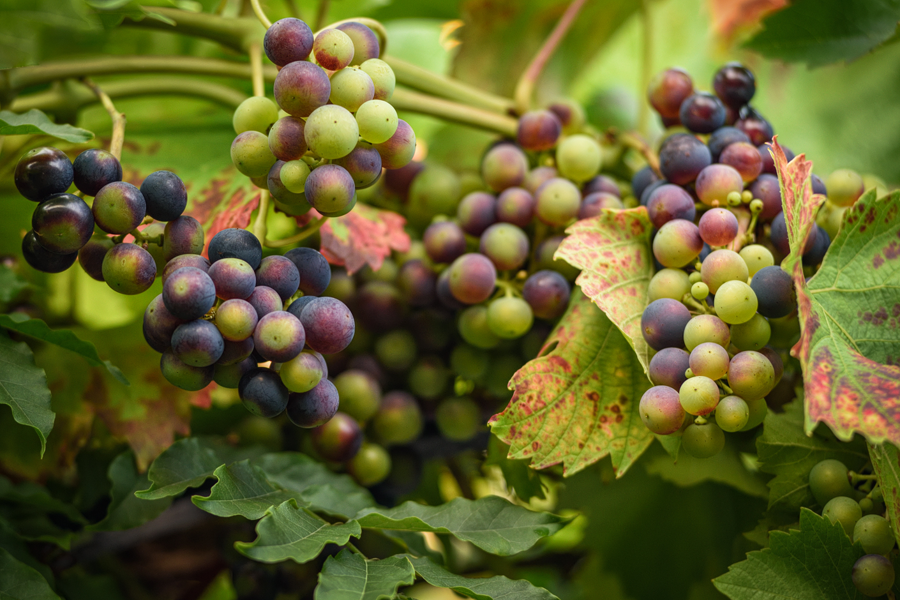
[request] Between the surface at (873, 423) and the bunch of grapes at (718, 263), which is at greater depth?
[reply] The bunch of grapes at (718, 263)
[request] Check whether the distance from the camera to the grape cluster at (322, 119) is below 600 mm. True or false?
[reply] True
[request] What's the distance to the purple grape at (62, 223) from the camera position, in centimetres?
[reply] ~24.7 cm
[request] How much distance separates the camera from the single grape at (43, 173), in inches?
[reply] ~10.0 in
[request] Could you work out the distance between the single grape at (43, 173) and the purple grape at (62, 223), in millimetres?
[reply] ~17 mm
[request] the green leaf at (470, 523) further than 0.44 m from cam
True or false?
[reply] False
